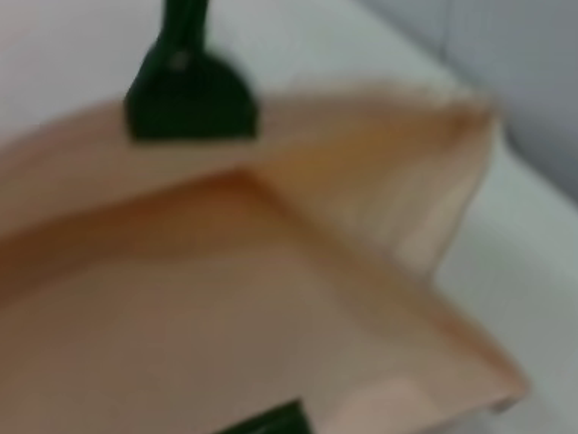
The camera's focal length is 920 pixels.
Give me the range from the camera to the spot at [568, 14]. Use meters. -> 0.455
From where this photo was taken, how far away is the spot at [18, 354]? Use meters. -> 0.361
Is the spot at [164, 346] set back farther from the camera than the spot at [464, 407]? Yes or no? -> Yes.
Would the spot at [326, 337] be more than 0.6 m from the camera in this shot? Yes or no? -> No.
